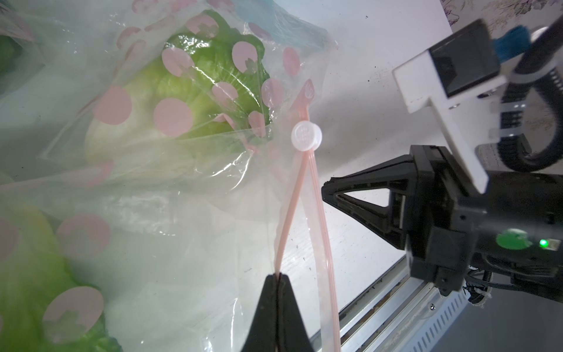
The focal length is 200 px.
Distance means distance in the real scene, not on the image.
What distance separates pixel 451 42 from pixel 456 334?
46.3 centimetres

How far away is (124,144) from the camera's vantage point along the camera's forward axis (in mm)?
146

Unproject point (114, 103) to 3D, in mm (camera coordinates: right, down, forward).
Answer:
(-113, -45, 136)

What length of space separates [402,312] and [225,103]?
0.394 m

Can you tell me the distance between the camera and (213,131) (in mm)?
165

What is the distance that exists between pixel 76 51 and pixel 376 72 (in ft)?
1.409

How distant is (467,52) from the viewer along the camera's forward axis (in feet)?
0.370

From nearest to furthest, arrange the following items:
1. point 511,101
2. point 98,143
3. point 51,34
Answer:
point 511,101
point 98,143
point 51,34

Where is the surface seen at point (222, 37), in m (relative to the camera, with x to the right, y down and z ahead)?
(-0.046, -0.106, 0.164)

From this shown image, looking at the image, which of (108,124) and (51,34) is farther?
(51,34)

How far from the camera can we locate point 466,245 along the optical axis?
4.87 inches

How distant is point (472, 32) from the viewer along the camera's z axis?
11.1cm

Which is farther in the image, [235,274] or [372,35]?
[372,35]

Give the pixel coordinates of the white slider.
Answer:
[306, 138]

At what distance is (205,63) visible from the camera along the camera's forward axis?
6.19 inches

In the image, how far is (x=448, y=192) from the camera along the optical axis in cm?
12.9

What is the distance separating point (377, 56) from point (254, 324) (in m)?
0.438

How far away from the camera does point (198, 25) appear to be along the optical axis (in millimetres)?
157
